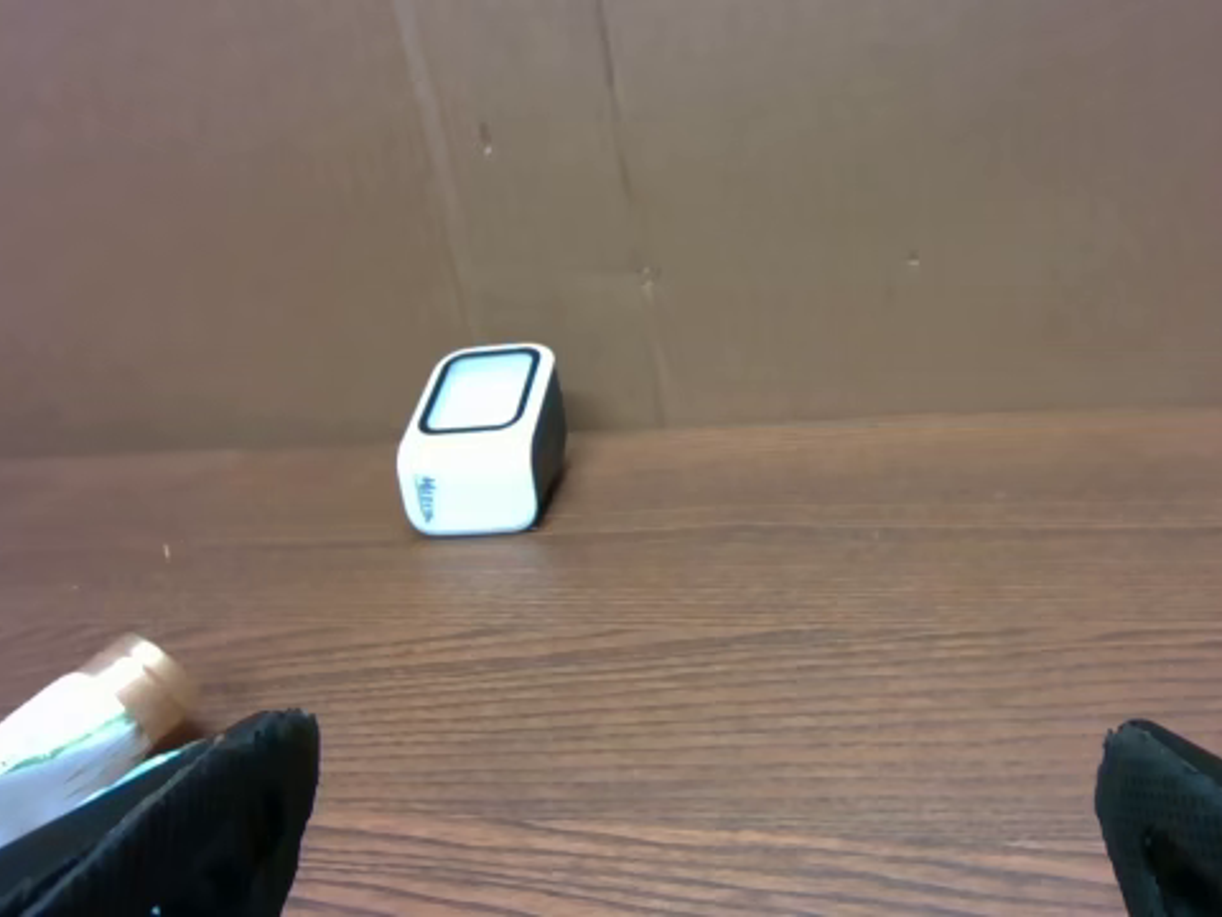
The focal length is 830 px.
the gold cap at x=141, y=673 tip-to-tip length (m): 0.045
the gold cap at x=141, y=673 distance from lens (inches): 13.9
